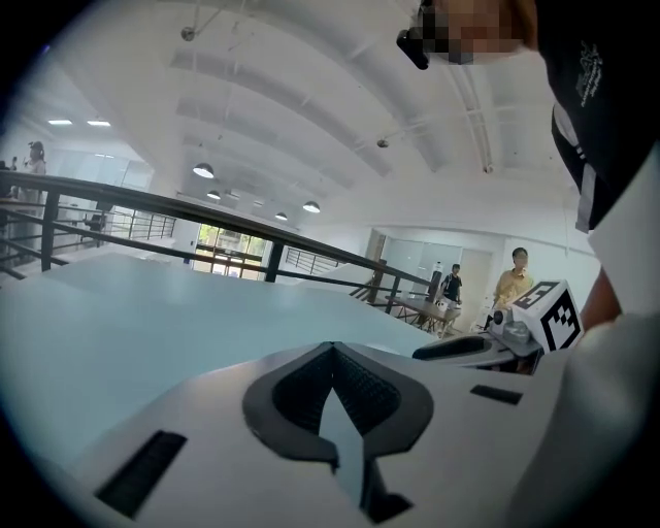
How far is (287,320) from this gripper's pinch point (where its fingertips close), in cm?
34.3

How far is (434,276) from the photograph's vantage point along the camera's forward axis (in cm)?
267.1

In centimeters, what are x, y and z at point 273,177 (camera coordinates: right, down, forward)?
(-185.8, -288.0, 462.5)

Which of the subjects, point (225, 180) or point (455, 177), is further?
point (225, 180)

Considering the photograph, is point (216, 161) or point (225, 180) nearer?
point (216, 161)

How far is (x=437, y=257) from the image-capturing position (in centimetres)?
409.9

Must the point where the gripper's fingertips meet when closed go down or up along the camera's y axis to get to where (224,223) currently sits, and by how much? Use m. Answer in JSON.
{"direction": "up", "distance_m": 0.250}

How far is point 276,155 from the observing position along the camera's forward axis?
3.77 metres

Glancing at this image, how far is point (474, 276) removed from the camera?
3.27 metres

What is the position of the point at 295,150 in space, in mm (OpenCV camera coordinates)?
(-922, -3072, 3580)

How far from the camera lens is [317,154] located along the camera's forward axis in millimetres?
3660

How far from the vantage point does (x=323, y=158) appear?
377.9cm

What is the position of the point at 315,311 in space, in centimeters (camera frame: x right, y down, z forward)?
(-5.2, 16.6, 53.3)

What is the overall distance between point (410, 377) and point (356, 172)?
4.94 metres

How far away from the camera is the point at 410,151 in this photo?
269.9 cm

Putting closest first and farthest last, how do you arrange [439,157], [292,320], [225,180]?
[292,320] < [439,157] < [225,180]

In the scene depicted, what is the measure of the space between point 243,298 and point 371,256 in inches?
192.65

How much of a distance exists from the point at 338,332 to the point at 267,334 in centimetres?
19.7

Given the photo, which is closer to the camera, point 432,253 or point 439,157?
point 439,157

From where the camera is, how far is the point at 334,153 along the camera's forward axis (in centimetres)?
354.1

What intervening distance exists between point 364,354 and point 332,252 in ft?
3.12

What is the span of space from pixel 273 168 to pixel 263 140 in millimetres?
1103

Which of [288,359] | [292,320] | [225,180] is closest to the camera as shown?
[288,359]

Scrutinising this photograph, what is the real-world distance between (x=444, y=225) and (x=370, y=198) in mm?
2205

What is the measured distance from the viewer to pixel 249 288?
567 millimetres

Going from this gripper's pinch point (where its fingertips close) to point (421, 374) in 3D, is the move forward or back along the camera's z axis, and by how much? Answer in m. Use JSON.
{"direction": "back", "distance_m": 0.051}

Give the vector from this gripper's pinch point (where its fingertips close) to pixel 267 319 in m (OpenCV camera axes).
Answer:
(-0.172, 0.090, 0.273)
